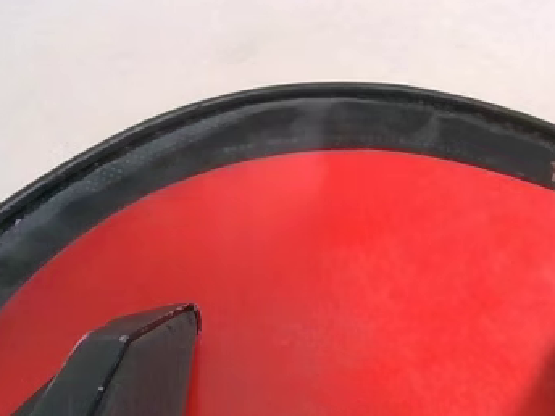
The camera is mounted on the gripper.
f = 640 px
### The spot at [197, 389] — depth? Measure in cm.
Approximately 10.0 centimetres.

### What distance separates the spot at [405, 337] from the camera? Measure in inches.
Approximately 4.2 inches.

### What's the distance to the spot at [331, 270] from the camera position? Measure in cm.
Approximately 11.8 centimetres.

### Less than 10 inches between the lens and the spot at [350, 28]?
Yes.

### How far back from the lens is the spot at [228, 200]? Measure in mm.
Approximately 128 millimetres.

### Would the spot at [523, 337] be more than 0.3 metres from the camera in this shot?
No.

